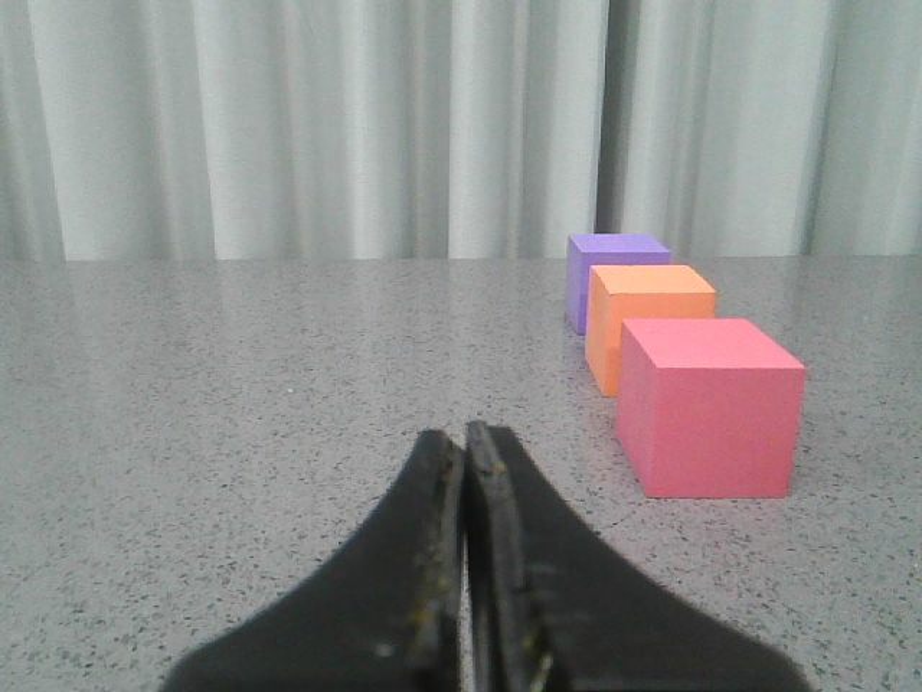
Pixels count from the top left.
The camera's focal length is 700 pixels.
The depth of the purple block at pixel column 587, row 248 is 48.2 centimetres.
Edge to edge, the pinkish-red block at pixel column 712, row 392 spans 8.1 centimetres.
The camera's distance to the orange block at pixel column 641, row 289 comes out to 38.5 centimetres.
